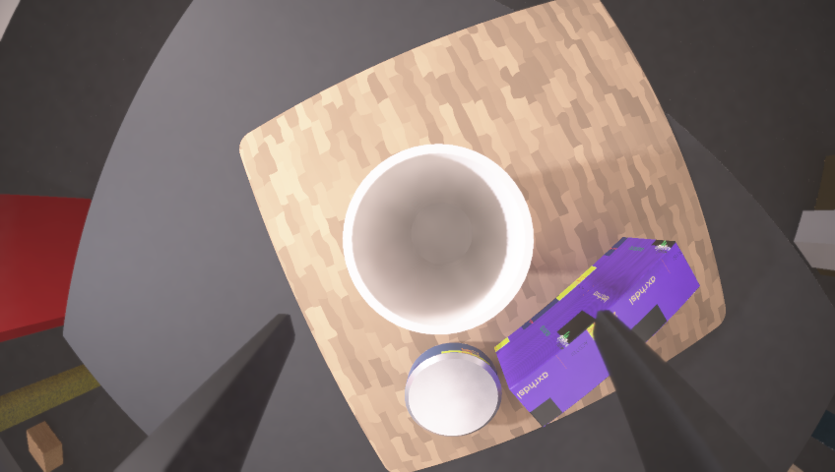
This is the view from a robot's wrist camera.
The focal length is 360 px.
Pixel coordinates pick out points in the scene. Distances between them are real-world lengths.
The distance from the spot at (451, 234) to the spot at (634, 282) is 15.8 centimeters.
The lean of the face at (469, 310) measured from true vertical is 2°.
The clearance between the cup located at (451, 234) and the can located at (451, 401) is 6.1 centimeters.
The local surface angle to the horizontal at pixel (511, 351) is 90°.
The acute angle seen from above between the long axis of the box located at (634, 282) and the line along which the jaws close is 39°.
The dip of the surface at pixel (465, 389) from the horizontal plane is 0°.
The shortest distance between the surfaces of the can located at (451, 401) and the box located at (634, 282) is 0.9 centimeters.
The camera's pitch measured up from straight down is 5°.
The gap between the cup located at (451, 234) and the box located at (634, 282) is 6.6 centimeters.
